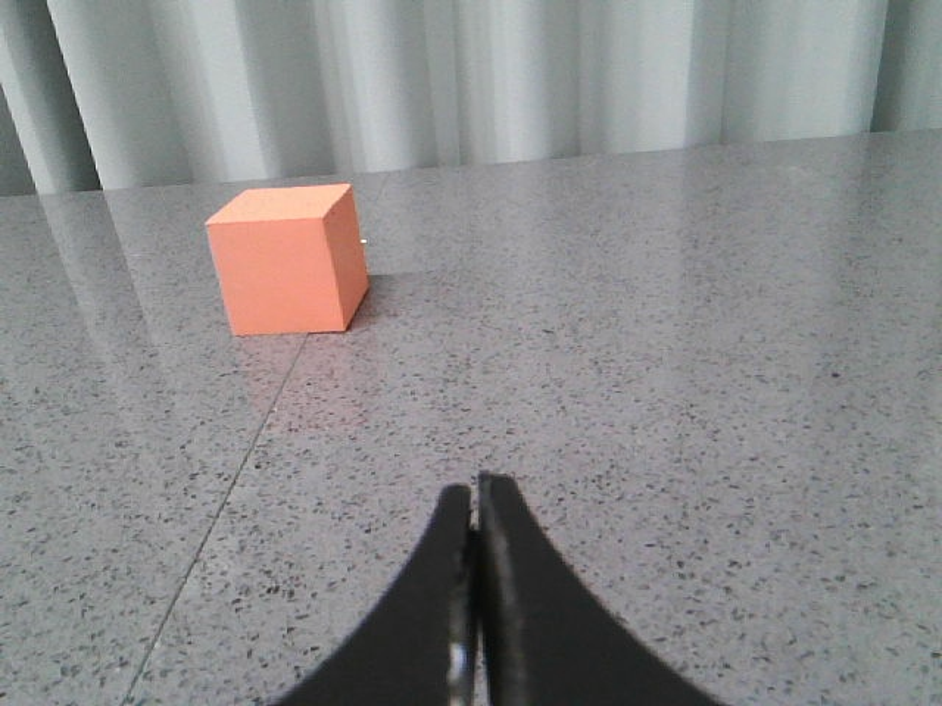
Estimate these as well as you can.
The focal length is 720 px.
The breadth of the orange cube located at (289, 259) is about 8 centimeters.
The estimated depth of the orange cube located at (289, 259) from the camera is 36 centimeters.
